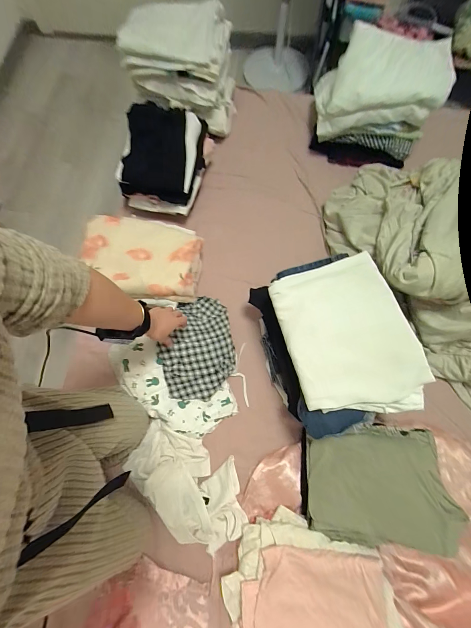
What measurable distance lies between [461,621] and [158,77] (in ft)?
5.093

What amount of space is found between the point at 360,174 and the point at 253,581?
1.136m

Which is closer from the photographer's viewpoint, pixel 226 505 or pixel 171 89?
pixel 226 505

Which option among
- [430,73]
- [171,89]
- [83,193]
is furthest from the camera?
[83,193]

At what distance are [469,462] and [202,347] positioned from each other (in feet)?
2.290

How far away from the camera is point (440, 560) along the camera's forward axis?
600 millimetres

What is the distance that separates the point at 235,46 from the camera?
1.402m

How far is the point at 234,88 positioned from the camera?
997 millimetres

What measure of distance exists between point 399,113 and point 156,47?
0.731m

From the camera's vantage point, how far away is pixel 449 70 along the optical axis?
0.702 meters

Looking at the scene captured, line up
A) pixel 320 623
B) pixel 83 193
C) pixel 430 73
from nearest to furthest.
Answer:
pixel 320 623 → pixel 430 73 → pixel 83 193

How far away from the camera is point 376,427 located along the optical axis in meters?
0.650

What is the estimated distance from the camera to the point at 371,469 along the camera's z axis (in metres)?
0.589

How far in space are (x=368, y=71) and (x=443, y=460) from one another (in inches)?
42.31

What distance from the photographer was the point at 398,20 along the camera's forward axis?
133.4 centimetres

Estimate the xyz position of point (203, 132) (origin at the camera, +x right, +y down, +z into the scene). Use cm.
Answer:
(-9.9, -55.8, 83.2)

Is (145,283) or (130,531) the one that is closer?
(130,531)

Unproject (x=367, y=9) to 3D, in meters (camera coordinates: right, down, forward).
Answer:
(0.595, -1.376, 1.223)

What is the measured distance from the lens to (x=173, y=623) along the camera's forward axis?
56.9cm

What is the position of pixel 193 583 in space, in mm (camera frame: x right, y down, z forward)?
(-97, 628, 631)

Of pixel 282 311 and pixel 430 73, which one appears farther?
pixel 430 73

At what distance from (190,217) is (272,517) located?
0.894 m

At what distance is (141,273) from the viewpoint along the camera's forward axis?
2.415 feet
